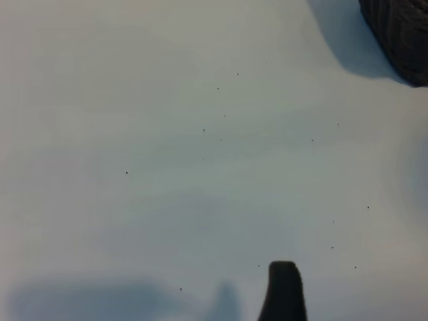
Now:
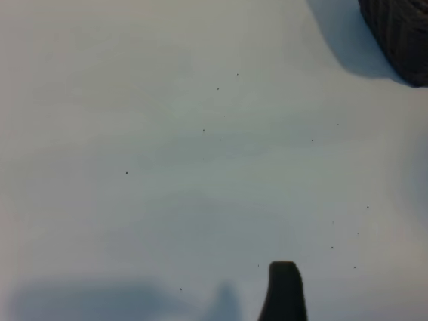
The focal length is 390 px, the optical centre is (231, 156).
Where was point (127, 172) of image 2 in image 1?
[127, 172]
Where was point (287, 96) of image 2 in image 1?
[288, 96]
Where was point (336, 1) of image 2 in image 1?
[336, 0]
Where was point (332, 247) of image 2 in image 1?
[332, 247]
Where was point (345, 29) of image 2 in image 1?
[345, 29]
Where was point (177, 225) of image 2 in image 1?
[177, 225]
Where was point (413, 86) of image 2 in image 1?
[413, 86]
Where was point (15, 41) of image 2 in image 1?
[15, 41]
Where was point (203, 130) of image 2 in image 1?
[203, 130]
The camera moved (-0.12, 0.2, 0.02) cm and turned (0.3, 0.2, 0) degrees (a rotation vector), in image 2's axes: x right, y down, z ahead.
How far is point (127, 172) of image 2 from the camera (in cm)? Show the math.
Match in image 1: (127, 172)
Lens distortion: small
Without the rotation = (127, 172) rotated by (-0.3, -0.2, 0) degrees = (126, 174)
Shift in y = 174 - 172 = 2 px, too small to triangulate
Depth by eye ~ 35.4 cm
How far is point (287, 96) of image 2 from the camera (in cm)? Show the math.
Match in image 1: (288, 96)
Lens distortion: small
Without the rotation = (288, 96) rotated by (-0.3, -0.2, 0) degrees = (287, 98)
Shift in y = 98 - 96 = 2 px, too small to triangulate
Depth by eye ~ 39.9 cm
